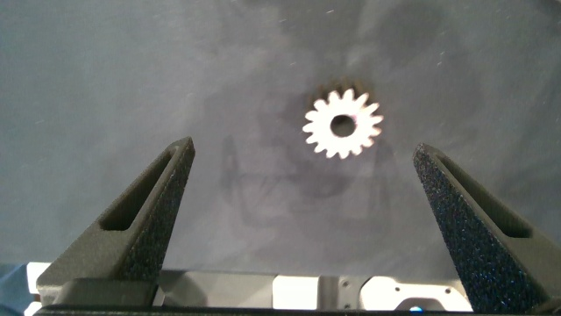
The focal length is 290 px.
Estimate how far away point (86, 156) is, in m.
0.211
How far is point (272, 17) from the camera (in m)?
0.149
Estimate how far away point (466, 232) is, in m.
0.089
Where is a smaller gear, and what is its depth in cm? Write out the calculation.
Position in the image: (343, 125)
Endpoints: (308, 143), (378, 104)
Span in the image = sqrt((378 - 308)^2 + (143 - 104)^2) = 80 px
Physical span: about 4.3 cm
Depth = focal length * physical span / span in the image = 290 * 4.3 / 80 = 15.6 cm
